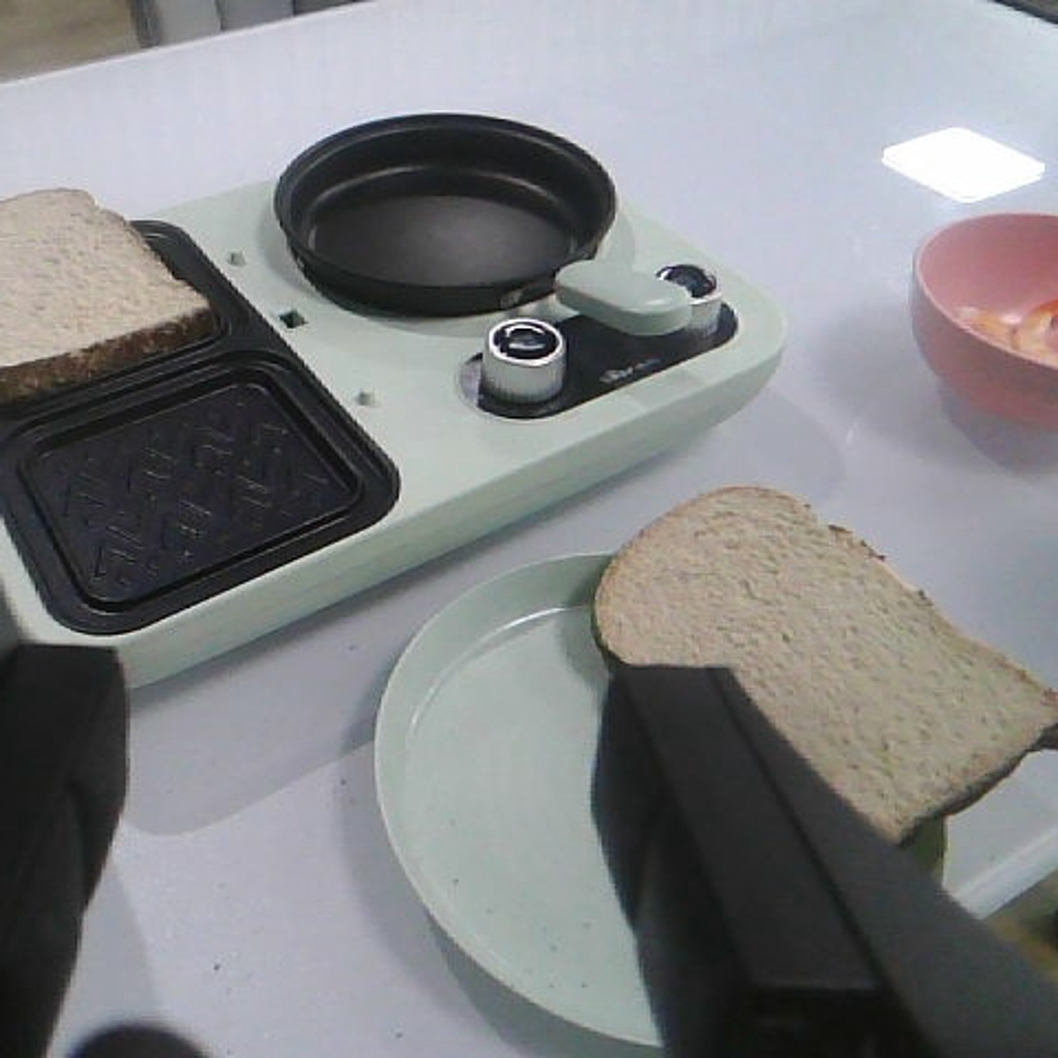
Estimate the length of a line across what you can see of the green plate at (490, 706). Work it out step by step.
Real span ≈ 15.0 cm
Edge pixels: (481, 584), (527, 996)
Span in pixels = sqrt((527 - 481)^2 + (996 - 584)^2) = 415 px
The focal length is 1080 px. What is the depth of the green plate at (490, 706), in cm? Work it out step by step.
Distance = focal length * real span / span in pixels = 1080 * 15.0 / 415 = 39.0 cm
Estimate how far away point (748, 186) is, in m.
0.69
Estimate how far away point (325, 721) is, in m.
0.40
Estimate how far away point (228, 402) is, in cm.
45.9
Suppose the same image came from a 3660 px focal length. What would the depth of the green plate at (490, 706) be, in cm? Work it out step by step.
Distance = focal length * real span / span in pixels = 3660 * 15.0 / 415 = 132.3 cm
